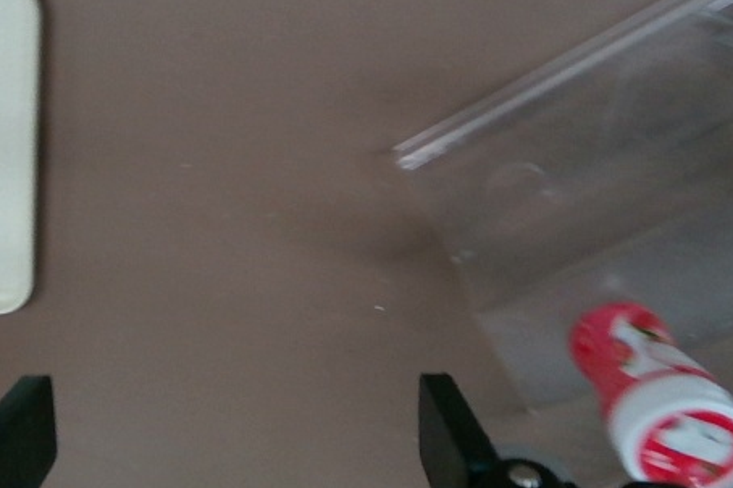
> Fingertips: closer than 50 cm to the red-lidded container at 659,398? True or false?
True.
